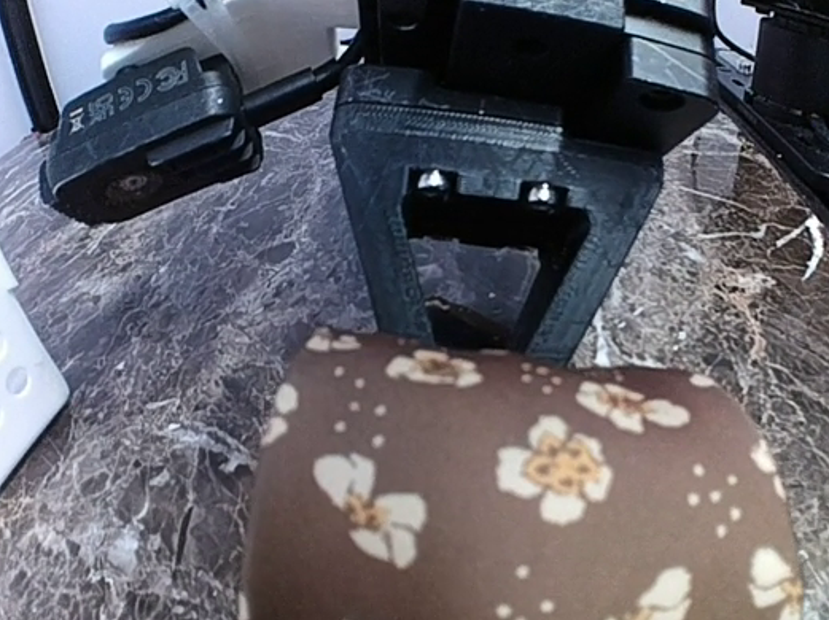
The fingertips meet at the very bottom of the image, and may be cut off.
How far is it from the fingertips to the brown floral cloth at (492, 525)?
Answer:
around 0.059 m
